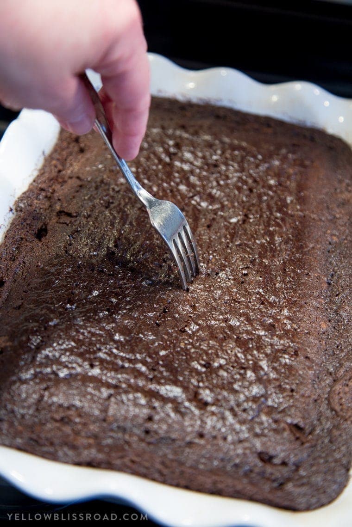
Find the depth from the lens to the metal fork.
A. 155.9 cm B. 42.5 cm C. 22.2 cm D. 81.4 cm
B.
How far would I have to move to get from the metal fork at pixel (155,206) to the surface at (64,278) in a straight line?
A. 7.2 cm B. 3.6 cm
A.
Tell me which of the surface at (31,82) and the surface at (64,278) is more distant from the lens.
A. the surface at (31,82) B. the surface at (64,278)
B.
